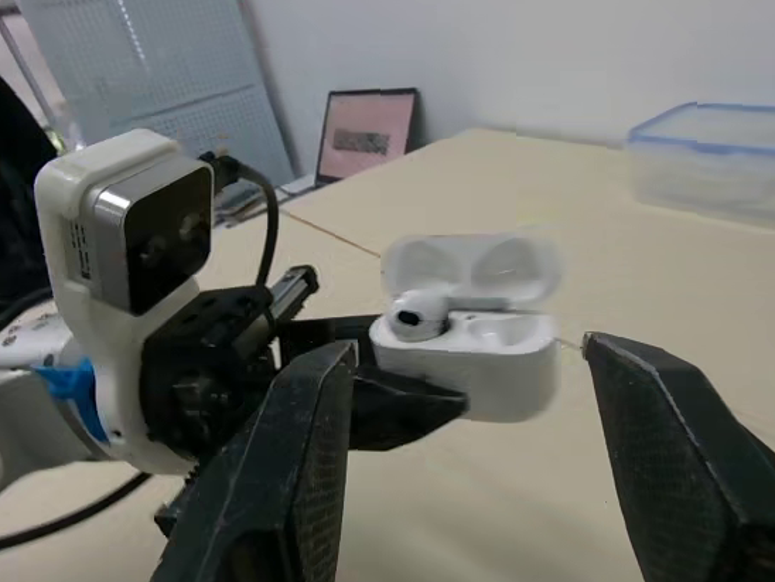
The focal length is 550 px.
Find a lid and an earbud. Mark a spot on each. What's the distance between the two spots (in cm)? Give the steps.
Lid: pixel (487, 269), depth ≈ 15.3 cm
Earbud: pixel (417, 317), depth ≈ 15.4 cm
Difference in the image plane ≈ 2.3 cm
Depth difference = 15.4 − 15.3 = 0.1 cm
Total distance = √(difference in the image plane² + depth difference²) = √(2.3² + 0.1²) = 2.3 cm
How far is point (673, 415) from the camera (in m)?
0.069
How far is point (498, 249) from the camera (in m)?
0.151
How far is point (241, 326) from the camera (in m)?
0.188
